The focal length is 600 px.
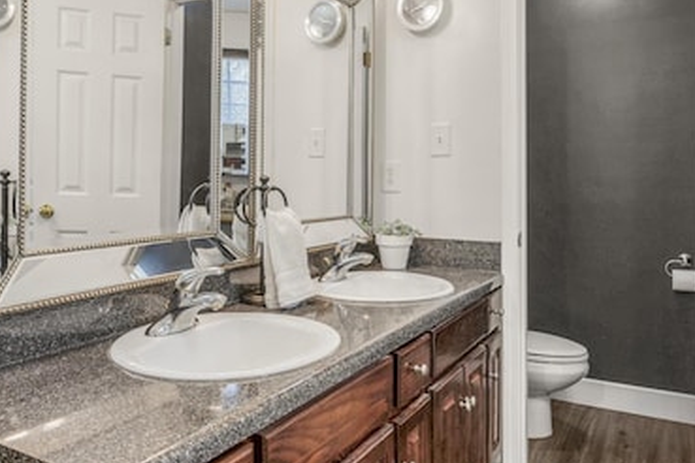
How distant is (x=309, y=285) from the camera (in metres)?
1.62

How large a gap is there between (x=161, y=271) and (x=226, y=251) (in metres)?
0.24

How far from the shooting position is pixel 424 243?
7.63 ft

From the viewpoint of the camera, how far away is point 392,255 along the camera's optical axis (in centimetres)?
221

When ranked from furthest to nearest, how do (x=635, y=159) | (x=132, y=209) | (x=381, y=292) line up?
1. (x=635, y=159)
2. (x=381, y=292)
3. (x=132, y=209)

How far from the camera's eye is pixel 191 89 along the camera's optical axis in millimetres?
1488

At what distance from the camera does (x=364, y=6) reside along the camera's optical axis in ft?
7.46

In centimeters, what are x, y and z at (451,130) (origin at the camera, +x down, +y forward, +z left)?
(-39, 226, -39)

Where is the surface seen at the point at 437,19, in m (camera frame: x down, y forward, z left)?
(-0.81, 2.24, -0.34)

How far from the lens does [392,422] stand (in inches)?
55.3

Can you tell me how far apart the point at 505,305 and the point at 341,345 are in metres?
1.14

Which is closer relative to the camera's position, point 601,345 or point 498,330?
point 498,330

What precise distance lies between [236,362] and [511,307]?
3.92ft

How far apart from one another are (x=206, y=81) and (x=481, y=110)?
109 cm

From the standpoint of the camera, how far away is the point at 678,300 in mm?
2871

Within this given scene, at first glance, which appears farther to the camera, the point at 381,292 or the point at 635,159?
the point at 635,159

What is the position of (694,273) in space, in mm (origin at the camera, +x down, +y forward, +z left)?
(190, 2772, -1590)

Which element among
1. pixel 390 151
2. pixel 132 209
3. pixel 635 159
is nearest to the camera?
pixel 132 209

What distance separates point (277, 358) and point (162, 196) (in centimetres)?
47

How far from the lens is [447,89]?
7.44 feet

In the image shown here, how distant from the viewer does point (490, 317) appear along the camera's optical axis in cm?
210

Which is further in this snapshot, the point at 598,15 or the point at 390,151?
the point at 598,15

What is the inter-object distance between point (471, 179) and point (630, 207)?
1.17 meters
